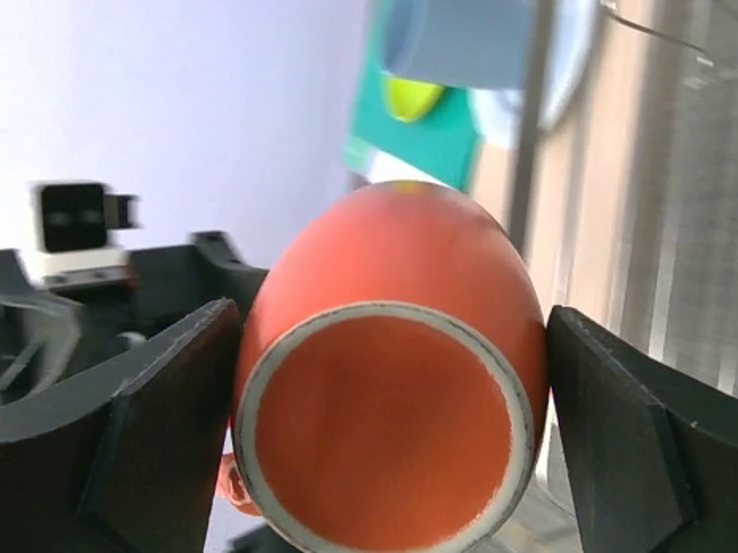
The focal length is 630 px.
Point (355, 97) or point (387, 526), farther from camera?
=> point (355, 97)
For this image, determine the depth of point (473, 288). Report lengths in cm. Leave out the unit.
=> 11.2
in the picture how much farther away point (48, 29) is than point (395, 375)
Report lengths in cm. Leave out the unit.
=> 59.4
